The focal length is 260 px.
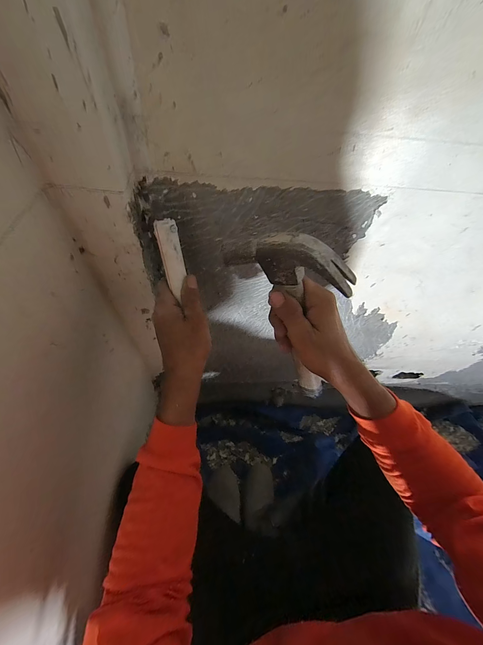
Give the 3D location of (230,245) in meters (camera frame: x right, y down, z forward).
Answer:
(-0.011, -0.079, 0.264)

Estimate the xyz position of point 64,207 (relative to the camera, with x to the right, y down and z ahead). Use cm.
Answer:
(-20.0, -13.0, 29.0)

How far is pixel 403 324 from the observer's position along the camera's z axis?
585 mm

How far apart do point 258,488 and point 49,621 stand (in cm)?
67.8

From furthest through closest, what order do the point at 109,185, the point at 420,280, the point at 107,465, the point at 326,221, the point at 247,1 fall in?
1. the point at 420,280
2. the point at 107,465
3. the point at 326,221
4. the point at 109,185
5. the point at 247,1

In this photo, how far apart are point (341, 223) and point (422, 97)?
0.14 meters

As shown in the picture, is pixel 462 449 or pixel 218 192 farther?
pixel 462 449

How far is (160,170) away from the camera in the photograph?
0.996 feet

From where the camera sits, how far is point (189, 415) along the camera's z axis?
320 millimetres

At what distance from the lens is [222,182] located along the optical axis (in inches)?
12.47

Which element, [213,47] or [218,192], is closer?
[213,47]

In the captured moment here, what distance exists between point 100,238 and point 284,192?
0.24m

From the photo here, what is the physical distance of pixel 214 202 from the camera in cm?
33.9

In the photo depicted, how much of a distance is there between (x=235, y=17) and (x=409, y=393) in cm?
130.0

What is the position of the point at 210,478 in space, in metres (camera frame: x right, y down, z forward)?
(-0.109, 0.544, 0.896)

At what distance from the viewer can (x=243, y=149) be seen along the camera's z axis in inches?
11.30

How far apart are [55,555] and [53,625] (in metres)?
0.09

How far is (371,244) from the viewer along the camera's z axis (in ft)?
1.32

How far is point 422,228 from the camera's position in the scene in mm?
383

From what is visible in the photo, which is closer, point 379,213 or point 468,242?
point 379,213

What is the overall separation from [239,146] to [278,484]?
3.248ft

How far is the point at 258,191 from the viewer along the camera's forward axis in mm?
328

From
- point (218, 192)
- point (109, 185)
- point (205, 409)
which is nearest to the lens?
point (109, 185)
